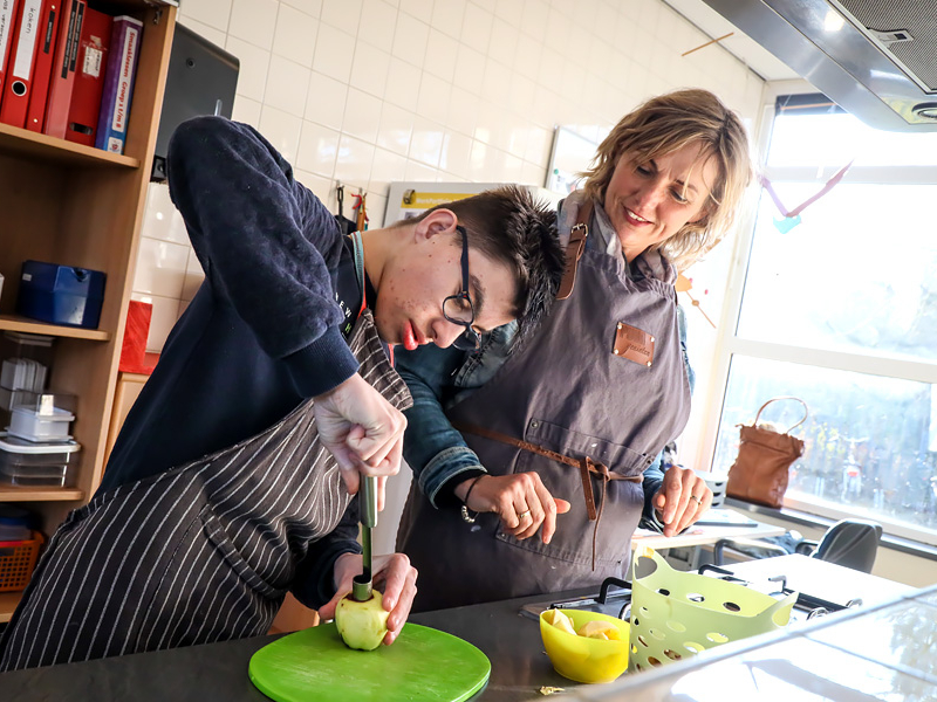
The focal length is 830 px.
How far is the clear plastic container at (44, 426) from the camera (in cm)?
211.5
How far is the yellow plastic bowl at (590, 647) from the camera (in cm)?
92.4
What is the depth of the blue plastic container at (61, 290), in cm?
209.6
